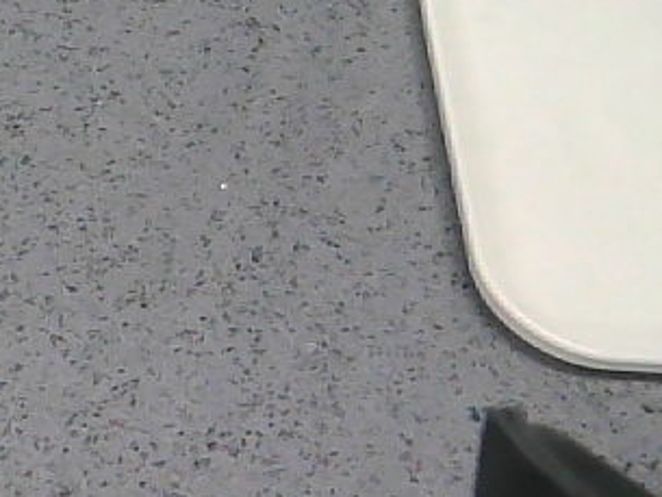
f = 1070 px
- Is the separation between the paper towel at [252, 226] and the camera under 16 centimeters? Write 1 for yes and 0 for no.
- no paper towel visible
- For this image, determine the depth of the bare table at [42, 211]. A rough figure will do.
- around 30 centimeters
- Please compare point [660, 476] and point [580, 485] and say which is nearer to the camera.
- point [580, 485]
